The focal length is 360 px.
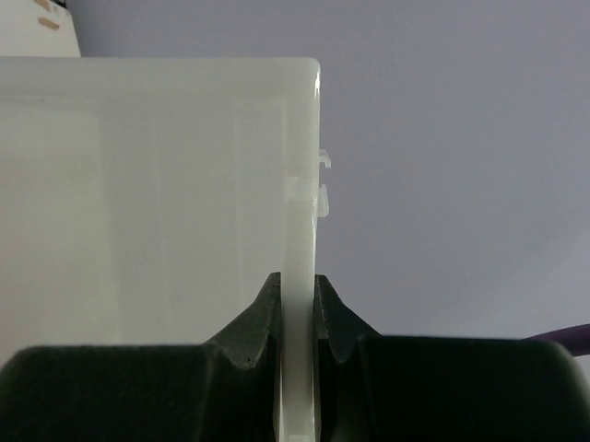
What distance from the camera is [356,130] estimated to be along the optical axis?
42.0 centimetres

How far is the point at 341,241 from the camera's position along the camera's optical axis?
46.2cm

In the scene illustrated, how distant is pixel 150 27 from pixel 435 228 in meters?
0.406

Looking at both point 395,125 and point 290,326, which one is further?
point 395,125

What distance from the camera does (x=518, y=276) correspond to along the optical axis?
1.553ft

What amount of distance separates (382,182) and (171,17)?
30.1cm

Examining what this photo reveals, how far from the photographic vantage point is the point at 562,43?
0.380 m

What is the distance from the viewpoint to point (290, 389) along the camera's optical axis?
0.119 m

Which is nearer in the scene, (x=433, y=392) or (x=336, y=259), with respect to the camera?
(x=433, y=392)

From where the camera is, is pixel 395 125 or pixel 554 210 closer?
pixel 395 125

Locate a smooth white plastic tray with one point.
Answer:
[158,184]

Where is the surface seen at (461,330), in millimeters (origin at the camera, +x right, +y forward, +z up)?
(221, 502, -144)

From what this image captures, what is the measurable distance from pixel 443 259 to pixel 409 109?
0.636ft

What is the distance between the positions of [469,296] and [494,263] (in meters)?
0.055

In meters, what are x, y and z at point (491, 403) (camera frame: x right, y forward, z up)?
(0.016, 0.031, -0.015)

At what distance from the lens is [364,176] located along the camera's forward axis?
436mm

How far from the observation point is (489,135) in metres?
0.418

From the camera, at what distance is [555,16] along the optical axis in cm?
37.1
